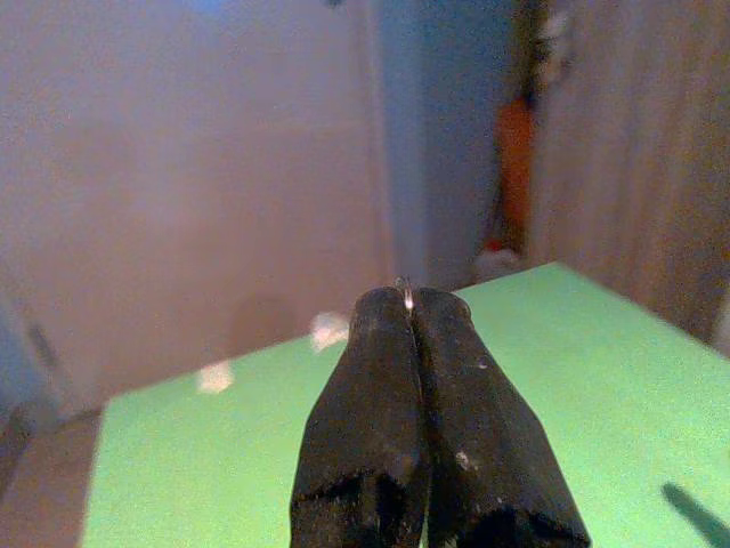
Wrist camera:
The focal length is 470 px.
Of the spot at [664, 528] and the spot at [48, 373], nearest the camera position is the spot at [664, 528].
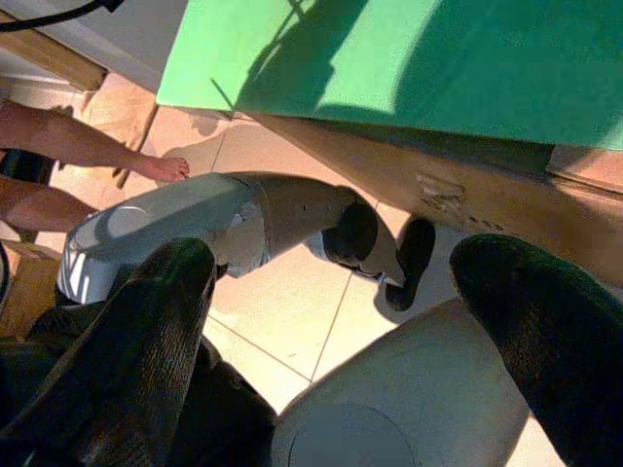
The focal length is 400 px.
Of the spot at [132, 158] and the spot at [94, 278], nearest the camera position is the spot at [94, 278].
